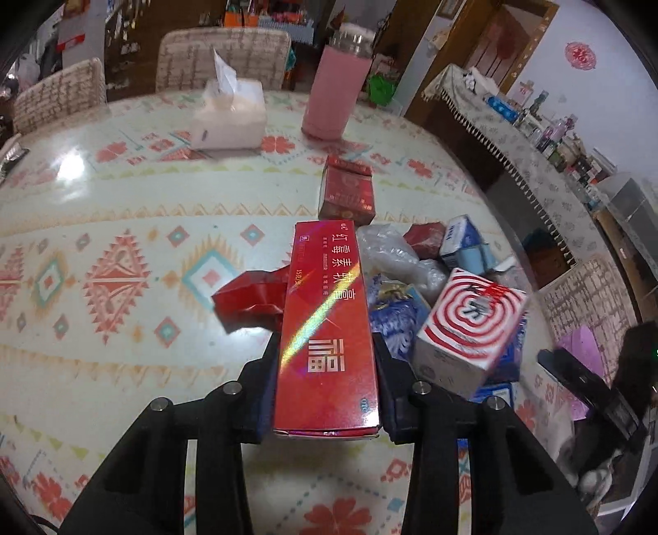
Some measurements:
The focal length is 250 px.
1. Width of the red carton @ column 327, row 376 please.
Just about 1.5 inches.
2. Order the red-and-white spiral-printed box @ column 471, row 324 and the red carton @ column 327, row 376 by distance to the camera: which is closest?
The red carton, by the look of it.
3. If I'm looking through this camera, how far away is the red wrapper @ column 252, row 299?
Estimated at 6.9 inches.
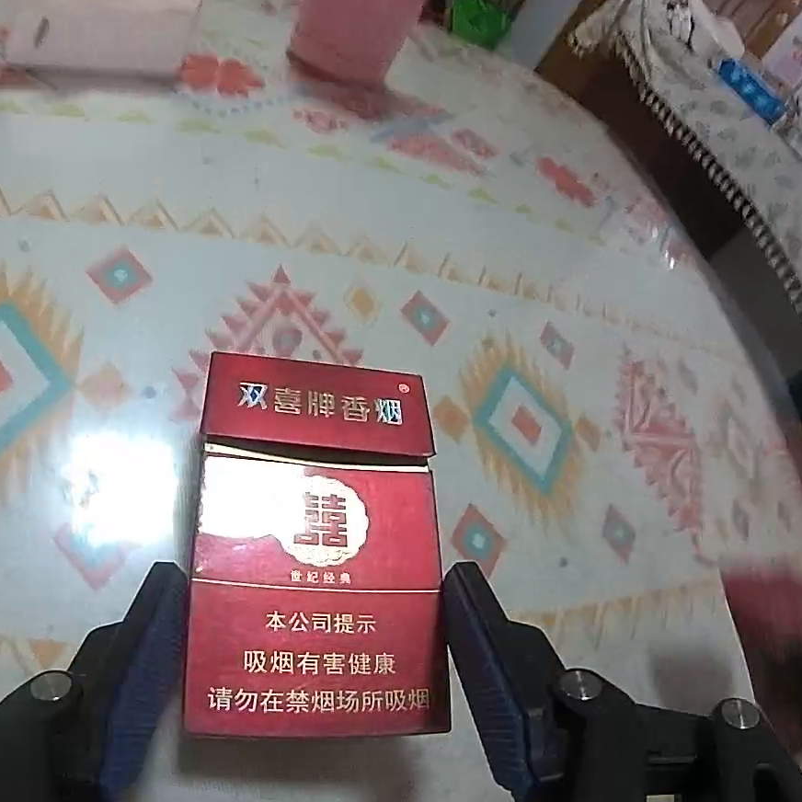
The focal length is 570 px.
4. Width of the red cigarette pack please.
Just about 2.1 inches.
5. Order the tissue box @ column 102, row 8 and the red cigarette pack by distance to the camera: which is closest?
The red cigarette pack, by the look of it.
